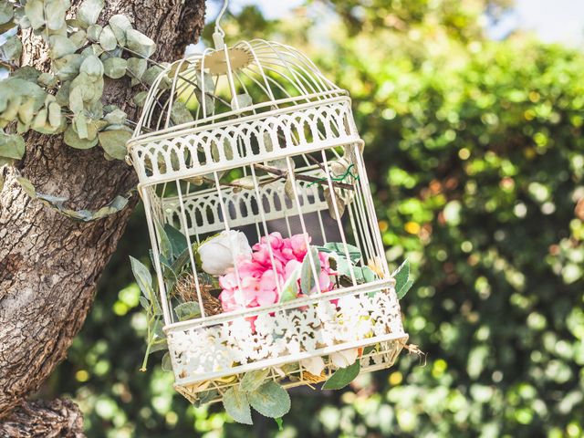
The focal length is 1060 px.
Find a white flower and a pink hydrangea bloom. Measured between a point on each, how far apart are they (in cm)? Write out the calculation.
White flower: pixel (224, 252), depth ≈ 106.6 cm
Pink hydrangea bloom: pixel (269, 272), depth ≈ 102.6 cm
Offset in the image plane ≈ 5.0 cm
Depth offset = 106.6 - 102.6 = 4.0 cm
Straight-line distance = √(offset in the image plane² + depth offset²) = √(5.0² + 4.0²) = 6.4 cm
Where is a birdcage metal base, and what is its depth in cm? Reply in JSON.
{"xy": [287, 338], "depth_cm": 100.7}
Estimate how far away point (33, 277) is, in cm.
112.5
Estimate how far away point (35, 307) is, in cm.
112.7
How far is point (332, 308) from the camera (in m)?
1.01
